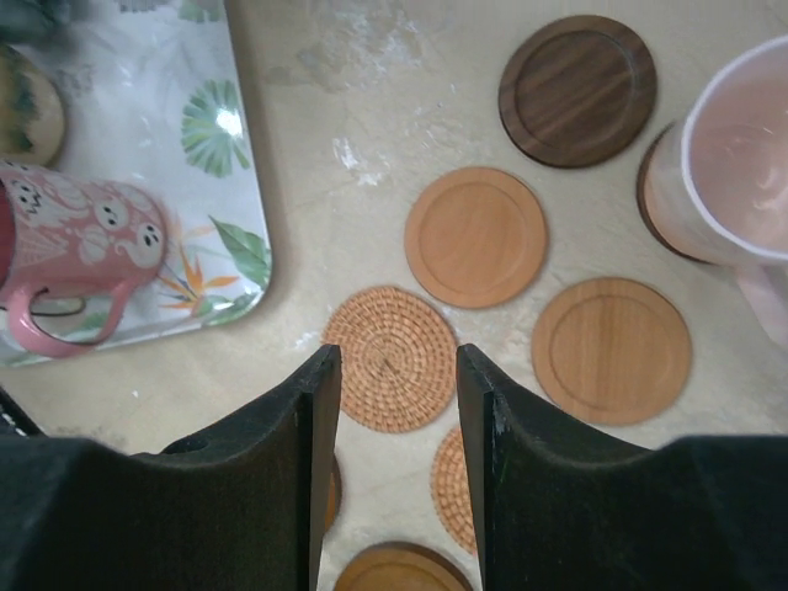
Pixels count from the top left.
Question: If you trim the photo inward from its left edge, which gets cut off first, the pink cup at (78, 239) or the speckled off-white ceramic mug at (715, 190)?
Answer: the pink cup

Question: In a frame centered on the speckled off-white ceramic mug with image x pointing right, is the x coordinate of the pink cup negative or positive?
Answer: negative

